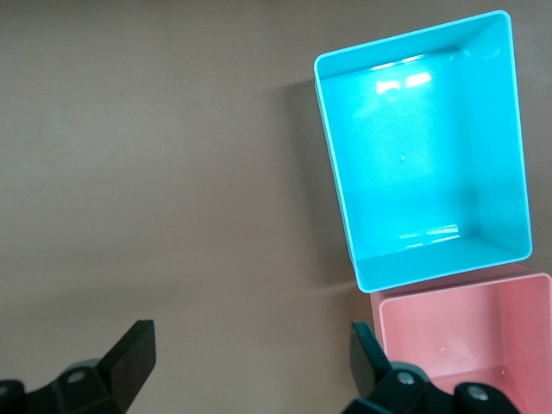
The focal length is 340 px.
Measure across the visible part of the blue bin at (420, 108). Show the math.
Actual size ≈ 31.7 cm
Edges: (408, 33), (457, 272)
Size in pixels = √((457 − 408)² + (272 − 33)²) = 244 px
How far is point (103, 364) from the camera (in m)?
0.12
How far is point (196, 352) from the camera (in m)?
0.59
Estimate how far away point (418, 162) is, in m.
0.53
